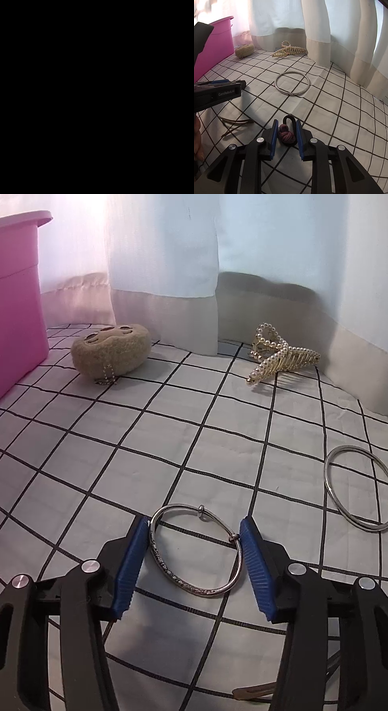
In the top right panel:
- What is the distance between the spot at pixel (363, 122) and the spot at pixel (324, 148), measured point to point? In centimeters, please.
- 12.2 cm.
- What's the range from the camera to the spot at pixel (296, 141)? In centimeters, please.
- 10.7 cm.
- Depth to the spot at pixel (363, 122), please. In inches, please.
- 4.8 in.
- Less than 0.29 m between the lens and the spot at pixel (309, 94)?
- Yes.
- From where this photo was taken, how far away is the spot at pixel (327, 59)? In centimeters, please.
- 20.8 cm.
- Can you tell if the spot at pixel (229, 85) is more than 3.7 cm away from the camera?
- Yes.
